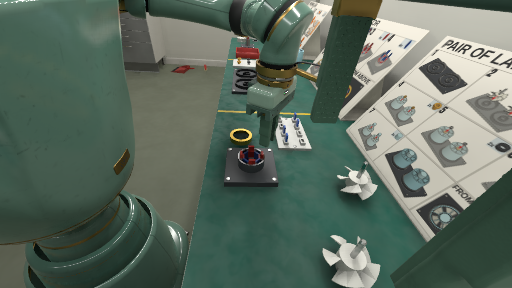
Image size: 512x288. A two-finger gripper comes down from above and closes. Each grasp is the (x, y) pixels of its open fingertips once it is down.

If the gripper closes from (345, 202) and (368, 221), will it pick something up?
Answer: No

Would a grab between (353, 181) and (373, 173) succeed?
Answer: Yes

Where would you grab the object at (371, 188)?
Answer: [[344, 170], [368, 169]]

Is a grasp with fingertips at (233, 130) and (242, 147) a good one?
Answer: Yes

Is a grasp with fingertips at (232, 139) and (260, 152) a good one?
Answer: No

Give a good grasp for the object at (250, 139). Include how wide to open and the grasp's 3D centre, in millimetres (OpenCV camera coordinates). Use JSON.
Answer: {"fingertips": [[225, 137], [256, 138]], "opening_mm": 80, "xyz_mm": [-39, -15, 548]}

